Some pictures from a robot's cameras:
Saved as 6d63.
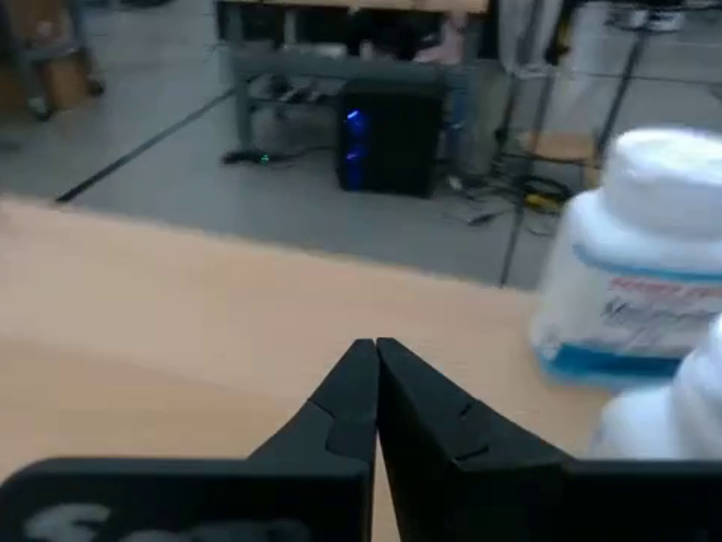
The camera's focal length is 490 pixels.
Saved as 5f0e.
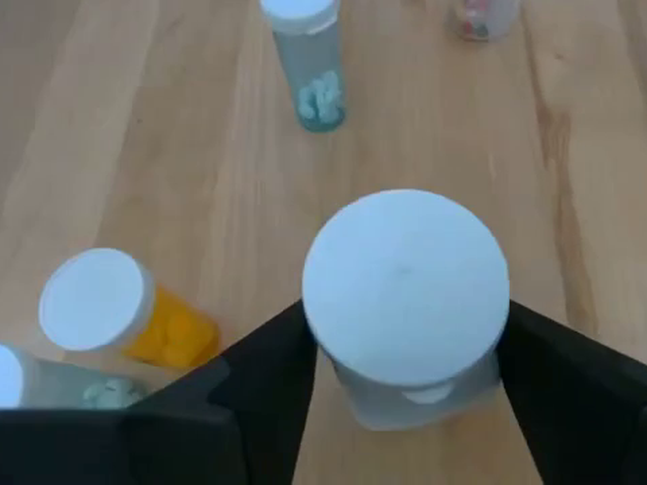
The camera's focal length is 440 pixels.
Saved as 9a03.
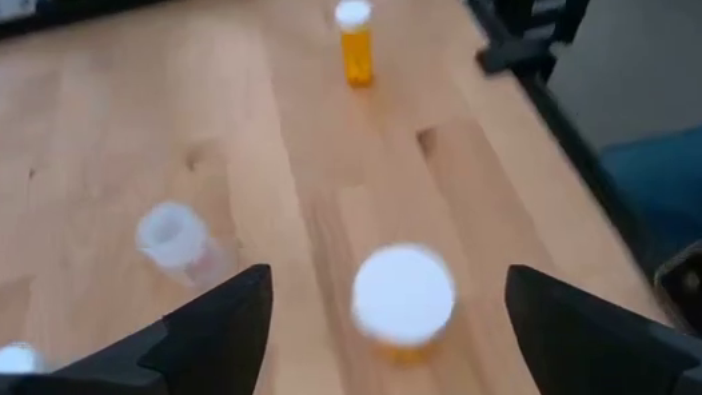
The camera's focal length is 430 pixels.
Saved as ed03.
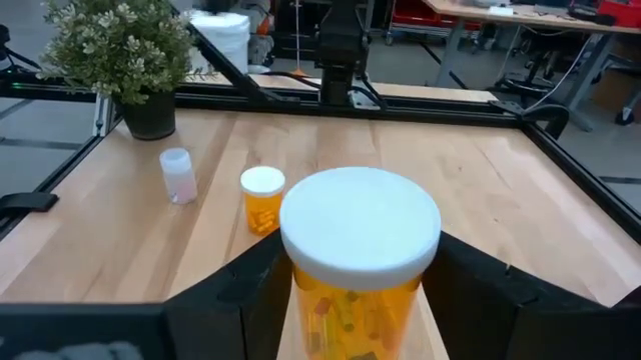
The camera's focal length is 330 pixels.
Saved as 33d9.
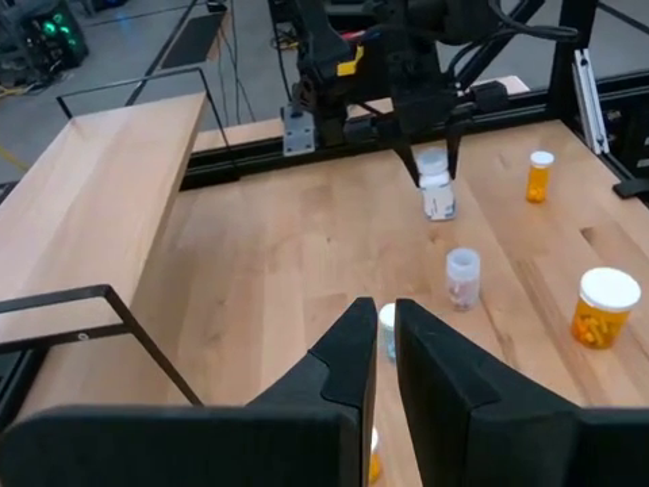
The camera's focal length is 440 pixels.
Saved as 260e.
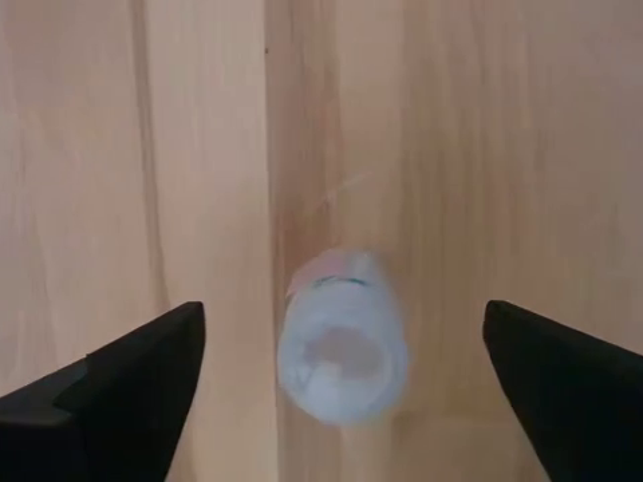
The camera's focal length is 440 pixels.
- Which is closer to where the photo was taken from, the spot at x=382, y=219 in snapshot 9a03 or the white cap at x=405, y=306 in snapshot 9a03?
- the white cap at x=405, y=306 in snapshot 9a03
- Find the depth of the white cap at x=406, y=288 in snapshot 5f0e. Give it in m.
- 0.08 meters
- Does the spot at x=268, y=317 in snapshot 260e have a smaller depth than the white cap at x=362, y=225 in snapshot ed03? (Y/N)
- N
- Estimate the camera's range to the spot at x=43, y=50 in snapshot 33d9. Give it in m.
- 4.00 meters
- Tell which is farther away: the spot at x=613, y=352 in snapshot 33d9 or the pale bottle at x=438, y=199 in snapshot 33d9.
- the pale bottle at x=438, y=199 in snapshot 33d9
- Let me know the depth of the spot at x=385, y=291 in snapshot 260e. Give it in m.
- 0.16 meters
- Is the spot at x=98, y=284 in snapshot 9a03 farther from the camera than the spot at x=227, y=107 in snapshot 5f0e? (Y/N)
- Y
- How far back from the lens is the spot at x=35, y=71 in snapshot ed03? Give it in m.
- 0.57 meters
